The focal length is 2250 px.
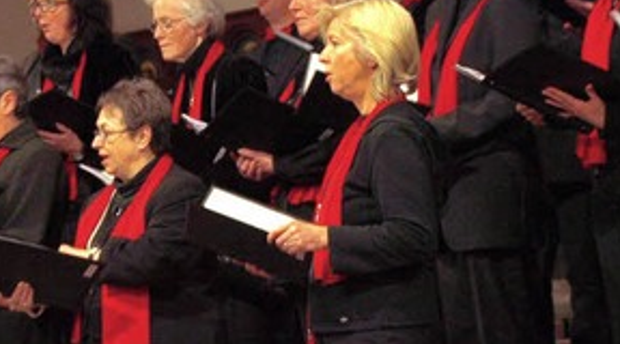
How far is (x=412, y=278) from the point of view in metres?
5.15

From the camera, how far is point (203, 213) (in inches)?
198

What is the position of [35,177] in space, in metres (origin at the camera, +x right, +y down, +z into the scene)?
(-0.74, 0.01, 6.06)

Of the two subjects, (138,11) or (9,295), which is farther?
(138,11)

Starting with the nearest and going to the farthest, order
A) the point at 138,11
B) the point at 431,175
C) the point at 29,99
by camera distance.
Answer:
the point at 431,175, the point at 29,99, the point at 138,11

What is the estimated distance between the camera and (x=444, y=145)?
17.8 ft

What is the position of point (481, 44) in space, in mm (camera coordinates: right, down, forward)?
(426, -319, 5645)

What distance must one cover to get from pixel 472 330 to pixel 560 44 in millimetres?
807

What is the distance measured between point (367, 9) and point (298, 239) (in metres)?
0.60

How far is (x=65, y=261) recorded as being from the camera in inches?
219

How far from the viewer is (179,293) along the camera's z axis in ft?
18.6

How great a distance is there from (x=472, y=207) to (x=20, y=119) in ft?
4.68

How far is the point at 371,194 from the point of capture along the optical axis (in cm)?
520

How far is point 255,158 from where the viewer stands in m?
5.91

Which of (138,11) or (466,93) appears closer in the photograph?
(466,93)

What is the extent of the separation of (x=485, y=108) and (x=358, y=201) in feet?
1.60

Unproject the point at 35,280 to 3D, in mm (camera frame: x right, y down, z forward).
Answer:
(-682, 271, 5569)

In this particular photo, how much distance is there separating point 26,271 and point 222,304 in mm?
765

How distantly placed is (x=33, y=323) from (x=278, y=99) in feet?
3.04

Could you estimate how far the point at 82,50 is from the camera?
689cm

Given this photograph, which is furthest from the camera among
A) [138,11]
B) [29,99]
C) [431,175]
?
[138,11]

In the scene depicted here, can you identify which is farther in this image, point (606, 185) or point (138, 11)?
point (138, 11)

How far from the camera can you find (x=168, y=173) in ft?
19.0
